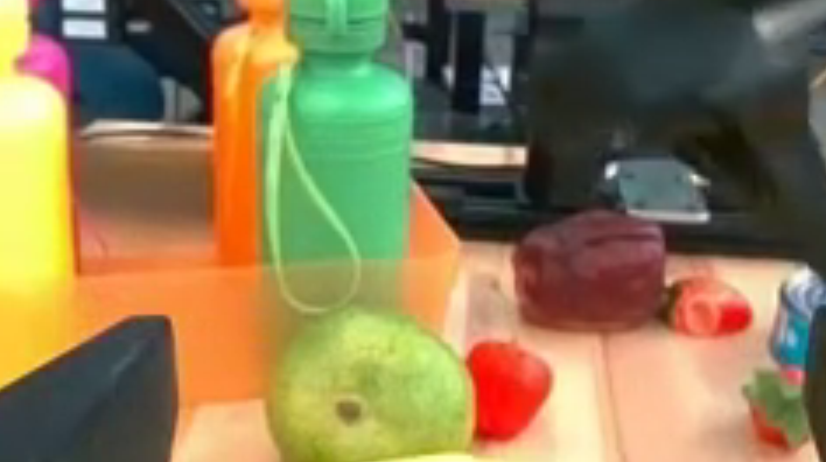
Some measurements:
Input: Someone meant to say 'the right one' of the green pear-like fruit located at (365, 383) and the strawberry located at (512, 379), as the camera sees them, but said 'the left one' by mistake. Which did they intend, the strawberry located at (512, 379) or the green pear-like fruit located at (365, 383)?
Output: the strawberry
Input: If you flipped this picture across its horizontal axis, on which side of the strawberry located at (512, 379) would the green pear-like fruit located at (365, 383) be: left or right?
Output: left
